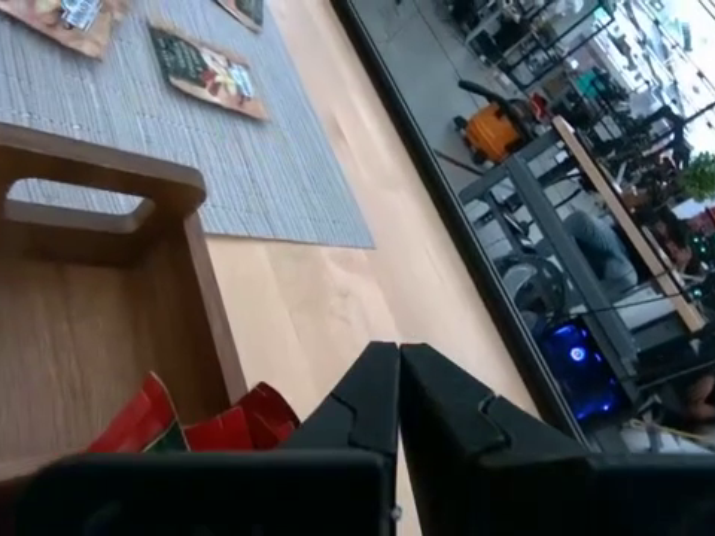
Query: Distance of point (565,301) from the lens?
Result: 228 cm
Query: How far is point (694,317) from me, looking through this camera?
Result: 218 cm
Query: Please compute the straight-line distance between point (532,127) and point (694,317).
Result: 196 cm
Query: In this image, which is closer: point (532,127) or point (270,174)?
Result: Point (270,174)
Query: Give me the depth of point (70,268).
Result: 18 cm
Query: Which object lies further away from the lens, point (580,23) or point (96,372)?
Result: Point (580,23)
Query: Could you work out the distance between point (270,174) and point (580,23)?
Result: 469 cm
